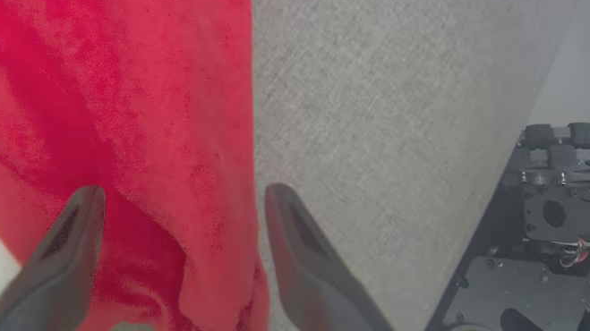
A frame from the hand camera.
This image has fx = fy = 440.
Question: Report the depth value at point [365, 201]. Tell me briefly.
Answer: Estimated at 0.164 m.

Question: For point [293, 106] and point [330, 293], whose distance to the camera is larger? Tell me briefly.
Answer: Point [293, 106], by depth.

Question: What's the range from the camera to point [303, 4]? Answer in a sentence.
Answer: It's roughly 0.165 m from the lens.

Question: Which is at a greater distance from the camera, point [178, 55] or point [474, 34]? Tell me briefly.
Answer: Farther: point [474, 34]

